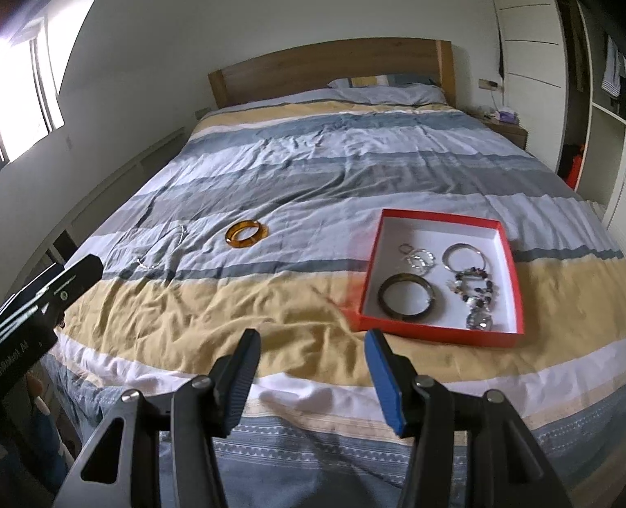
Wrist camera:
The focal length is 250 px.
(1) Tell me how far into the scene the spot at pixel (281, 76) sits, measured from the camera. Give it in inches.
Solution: 59.6 in
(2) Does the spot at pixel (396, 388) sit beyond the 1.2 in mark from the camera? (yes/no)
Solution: yes
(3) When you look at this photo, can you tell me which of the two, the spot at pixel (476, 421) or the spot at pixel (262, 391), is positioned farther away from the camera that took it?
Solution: the spot at pixel (262, 391)
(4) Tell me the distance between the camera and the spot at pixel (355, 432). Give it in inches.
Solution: 7.5 in
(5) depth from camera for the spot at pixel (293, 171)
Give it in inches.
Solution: 26.2 in
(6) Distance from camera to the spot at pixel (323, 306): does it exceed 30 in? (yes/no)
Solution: no
